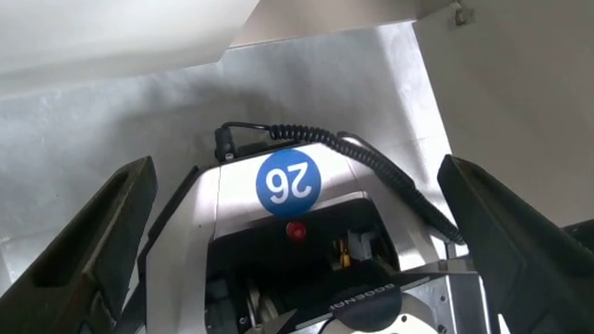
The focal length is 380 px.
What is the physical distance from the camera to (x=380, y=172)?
0.579m

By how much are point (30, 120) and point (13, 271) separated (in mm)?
261

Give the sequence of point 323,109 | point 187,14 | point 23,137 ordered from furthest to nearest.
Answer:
point 323,109, point 23,137, point 187,14

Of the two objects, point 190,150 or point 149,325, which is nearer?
point 149,325

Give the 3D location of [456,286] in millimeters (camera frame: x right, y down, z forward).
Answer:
(169, 128, 403)

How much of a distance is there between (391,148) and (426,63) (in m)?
0.198

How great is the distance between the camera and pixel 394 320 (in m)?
0.363

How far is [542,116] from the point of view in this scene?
0.567 meters

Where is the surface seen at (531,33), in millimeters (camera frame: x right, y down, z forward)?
(314, -179, 531)

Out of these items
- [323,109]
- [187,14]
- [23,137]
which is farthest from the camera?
[323,109]

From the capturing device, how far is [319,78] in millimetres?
775

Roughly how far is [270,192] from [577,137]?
42.4cm

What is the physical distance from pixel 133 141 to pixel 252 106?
0.230 meters

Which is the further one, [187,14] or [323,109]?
[323,109]

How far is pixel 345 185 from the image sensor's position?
564 millimetres

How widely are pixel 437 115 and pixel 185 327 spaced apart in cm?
69.9

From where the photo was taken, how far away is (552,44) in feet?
1.682

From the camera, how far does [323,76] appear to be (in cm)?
77.8

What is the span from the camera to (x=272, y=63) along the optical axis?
738 millimetres

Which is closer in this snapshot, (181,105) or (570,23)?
(570,23)

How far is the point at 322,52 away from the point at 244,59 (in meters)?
0.164

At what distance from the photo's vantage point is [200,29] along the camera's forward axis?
0.458 meters

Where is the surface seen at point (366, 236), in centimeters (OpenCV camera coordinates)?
(10.7, 10.8, 58.4)
